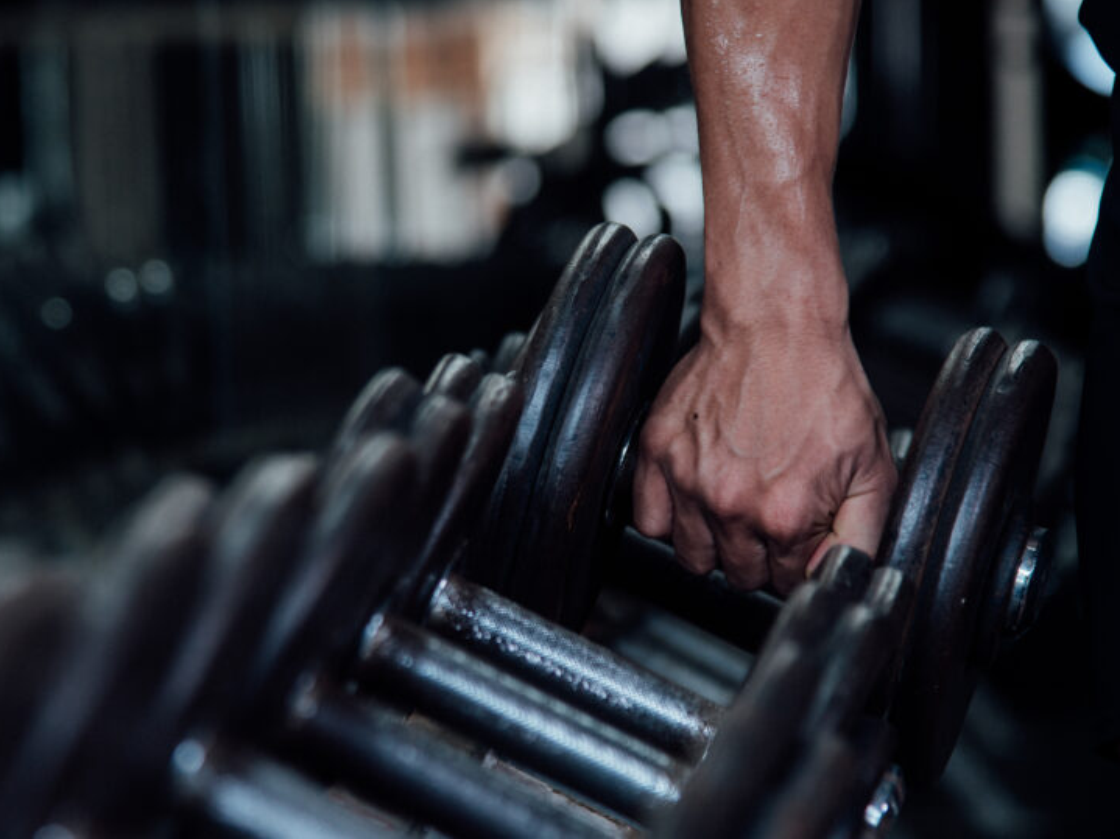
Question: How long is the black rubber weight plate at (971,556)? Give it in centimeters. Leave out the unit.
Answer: 18.5

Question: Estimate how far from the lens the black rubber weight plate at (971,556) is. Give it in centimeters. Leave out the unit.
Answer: 94.2

